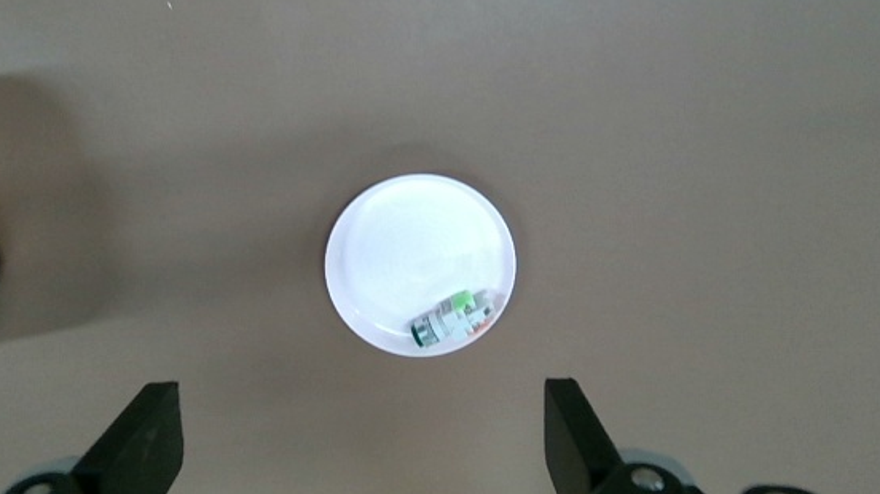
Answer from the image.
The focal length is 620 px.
the plate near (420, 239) left-right relation to gripper = Right.
TCP to the plate along tool axis = 0.436 meters.
